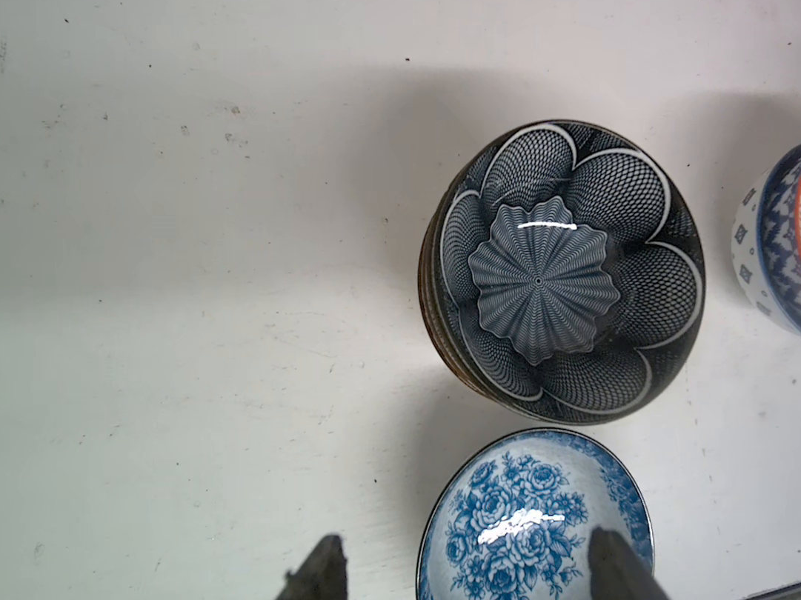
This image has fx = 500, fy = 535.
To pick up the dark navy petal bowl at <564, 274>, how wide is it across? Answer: I'd put it at 11.4 centimetres.
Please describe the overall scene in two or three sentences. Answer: Several decorated bowls rest on a white, slightly marked surface, viewed from above. A dark bowl with a scalloped petal pattern sits on top of a stack, with a blue and white floral bowl below it in the view and another patterned piece partly visible at the right edge. Two dark, blurred gripper fingers appear at the bottom of the image.
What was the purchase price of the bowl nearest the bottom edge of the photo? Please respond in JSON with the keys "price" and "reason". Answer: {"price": null, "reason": "The purchase price cannot be determined from the photo."}
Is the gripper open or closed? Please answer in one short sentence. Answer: The gripper is open.
